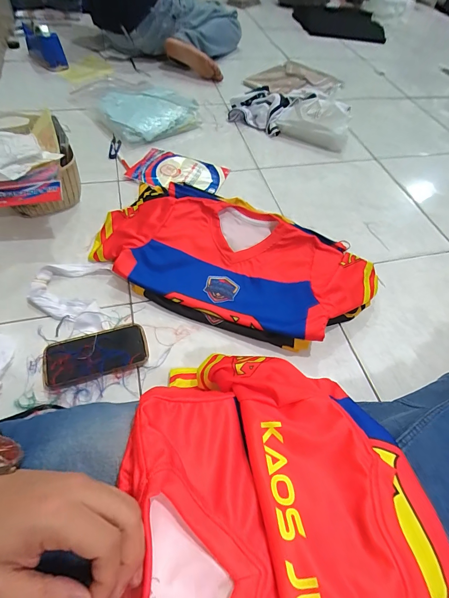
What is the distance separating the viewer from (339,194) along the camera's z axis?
791 millimetres

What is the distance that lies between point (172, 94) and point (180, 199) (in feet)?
1.80

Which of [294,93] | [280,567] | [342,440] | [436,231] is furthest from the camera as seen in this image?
[294,93]

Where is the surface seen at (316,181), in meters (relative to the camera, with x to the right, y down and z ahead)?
(0.239, -0.307, 0.806)

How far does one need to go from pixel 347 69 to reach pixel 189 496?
1428 millimetres

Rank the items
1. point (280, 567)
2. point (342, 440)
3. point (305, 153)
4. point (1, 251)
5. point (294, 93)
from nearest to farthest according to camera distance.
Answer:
point (280, 567) < point (342, 440) < point (1, 251) < point (305, 153) < point (294, 93)

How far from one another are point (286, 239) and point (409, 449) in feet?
1.36

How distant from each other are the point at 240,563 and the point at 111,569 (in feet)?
0.39

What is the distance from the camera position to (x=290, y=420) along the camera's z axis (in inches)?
13.66

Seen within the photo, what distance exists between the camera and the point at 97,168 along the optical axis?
32.31 inches

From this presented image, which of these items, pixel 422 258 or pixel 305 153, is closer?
pixel 422 258

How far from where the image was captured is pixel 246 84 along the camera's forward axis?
100.9cm

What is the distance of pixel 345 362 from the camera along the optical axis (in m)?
0.56

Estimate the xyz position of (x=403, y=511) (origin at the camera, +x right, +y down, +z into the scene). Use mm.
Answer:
(167, 199, 290)

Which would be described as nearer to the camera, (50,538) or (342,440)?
(50,538)

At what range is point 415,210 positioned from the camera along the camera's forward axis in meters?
0.78

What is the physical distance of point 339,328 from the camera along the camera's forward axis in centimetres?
61.0

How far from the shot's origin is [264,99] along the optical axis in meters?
0.90

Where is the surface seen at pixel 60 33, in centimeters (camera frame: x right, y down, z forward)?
(-53.4, -86.5, 100.8)

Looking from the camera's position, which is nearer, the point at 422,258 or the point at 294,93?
the point at 422,258

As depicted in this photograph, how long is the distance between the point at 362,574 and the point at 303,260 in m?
0.47

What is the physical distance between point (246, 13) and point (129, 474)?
1.56 m

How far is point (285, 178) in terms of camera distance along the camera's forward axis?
82.3 cm
